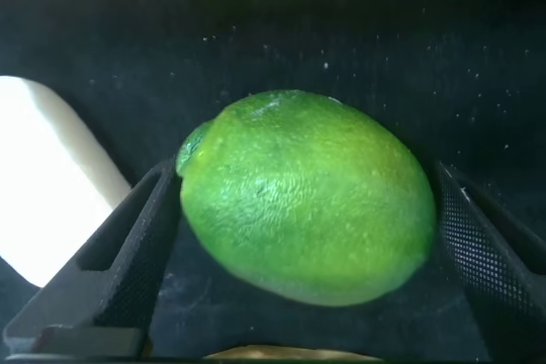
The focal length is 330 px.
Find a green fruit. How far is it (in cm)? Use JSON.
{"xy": [307, 202], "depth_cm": 8.2}
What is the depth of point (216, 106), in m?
0.130
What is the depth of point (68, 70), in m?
0.130
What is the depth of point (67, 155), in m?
0.124
